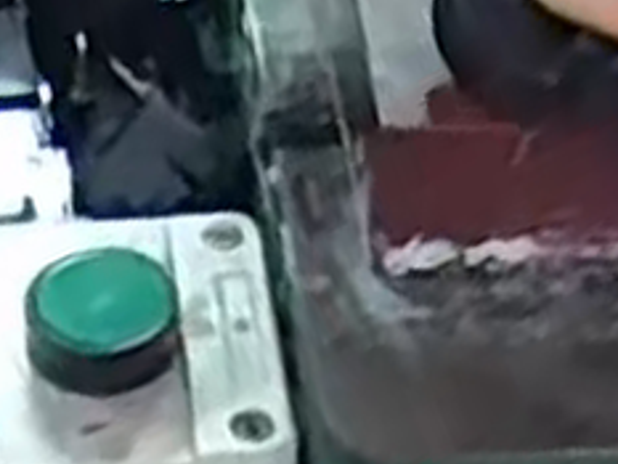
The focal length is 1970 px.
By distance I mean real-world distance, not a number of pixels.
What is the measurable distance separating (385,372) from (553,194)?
4.6cm

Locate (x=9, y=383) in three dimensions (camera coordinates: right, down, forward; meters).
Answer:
(-0.056, 0.028, 0.365)

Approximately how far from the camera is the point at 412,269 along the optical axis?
0.377 m

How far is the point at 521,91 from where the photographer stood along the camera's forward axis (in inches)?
13.81

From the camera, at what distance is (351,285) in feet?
1.242

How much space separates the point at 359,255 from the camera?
38.1cm

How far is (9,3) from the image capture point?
1.587 feet

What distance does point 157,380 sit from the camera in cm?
36.7

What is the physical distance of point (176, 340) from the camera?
1.220 ft

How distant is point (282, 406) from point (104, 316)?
3.7 centimetres

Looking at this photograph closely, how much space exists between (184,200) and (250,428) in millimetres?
82

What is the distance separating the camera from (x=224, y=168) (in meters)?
0.431

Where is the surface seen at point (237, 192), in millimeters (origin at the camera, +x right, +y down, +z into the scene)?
(-16, -9, 426)

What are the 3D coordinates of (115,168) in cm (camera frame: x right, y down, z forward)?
(-4.4, -1.4, 44.1)

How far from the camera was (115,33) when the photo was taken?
0.462 meters
